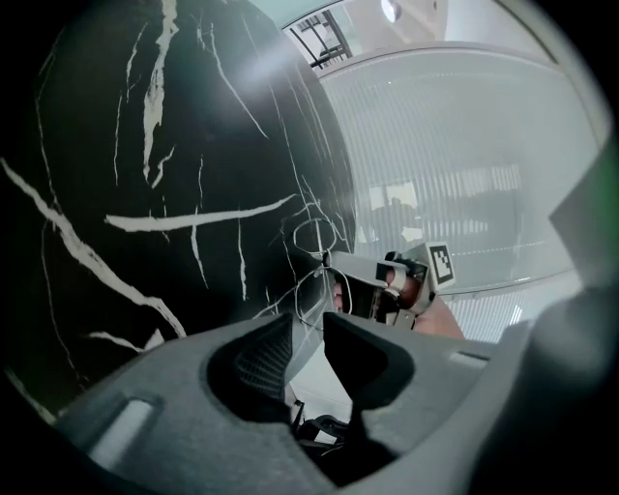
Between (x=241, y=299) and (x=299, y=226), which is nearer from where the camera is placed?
(x=241, y=299)

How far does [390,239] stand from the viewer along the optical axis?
1.762 feet

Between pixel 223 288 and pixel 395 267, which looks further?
pixel 395 267

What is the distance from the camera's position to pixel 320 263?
23.4 cm

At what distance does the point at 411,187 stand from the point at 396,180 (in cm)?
6.4

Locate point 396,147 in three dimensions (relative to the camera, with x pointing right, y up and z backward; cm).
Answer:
(33.4, 37.9, -45.2)

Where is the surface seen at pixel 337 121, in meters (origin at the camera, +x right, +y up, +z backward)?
(0.101, 0.453, -0.432)

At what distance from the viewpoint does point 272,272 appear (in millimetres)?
141

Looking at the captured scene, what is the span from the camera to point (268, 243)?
14.0 cm

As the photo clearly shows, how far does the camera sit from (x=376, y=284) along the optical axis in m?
0.156

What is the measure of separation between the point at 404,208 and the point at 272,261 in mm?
552

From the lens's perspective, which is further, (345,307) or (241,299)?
(345,307)

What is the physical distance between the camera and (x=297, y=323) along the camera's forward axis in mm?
170

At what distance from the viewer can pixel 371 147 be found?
49.2 centimetres

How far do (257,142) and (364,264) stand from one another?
178mm

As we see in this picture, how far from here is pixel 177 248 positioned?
0.071m

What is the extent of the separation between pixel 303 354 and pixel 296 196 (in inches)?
8.48
